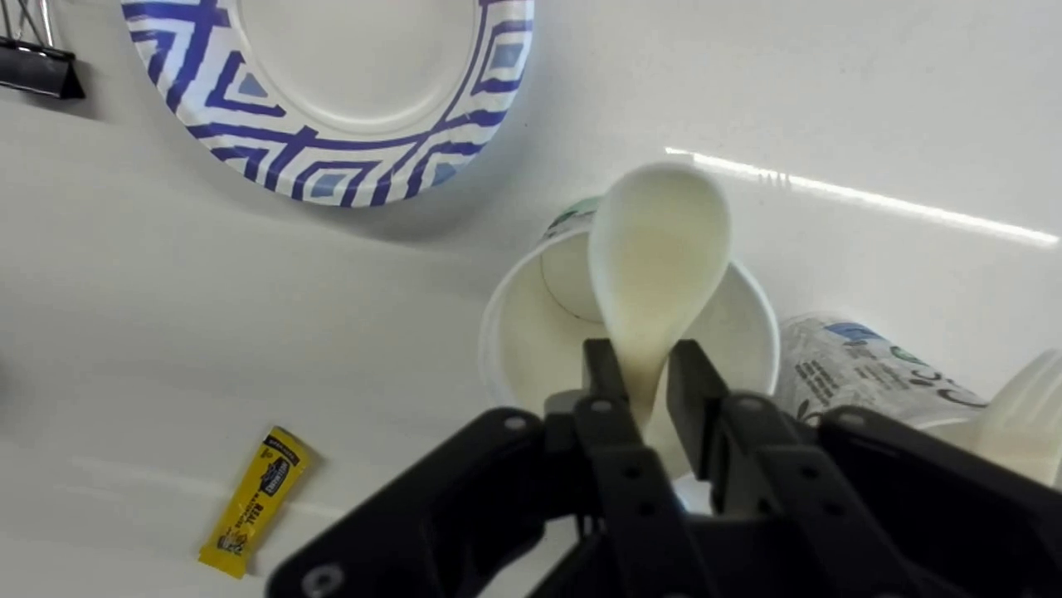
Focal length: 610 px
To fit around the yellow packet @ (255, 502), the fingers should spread 2.6cm.
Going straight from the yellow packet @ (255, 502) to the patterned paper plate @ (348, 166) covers 20.4cm.
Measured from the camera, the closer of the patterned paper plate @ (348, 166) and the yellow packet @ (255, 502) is the patterned paper plate.
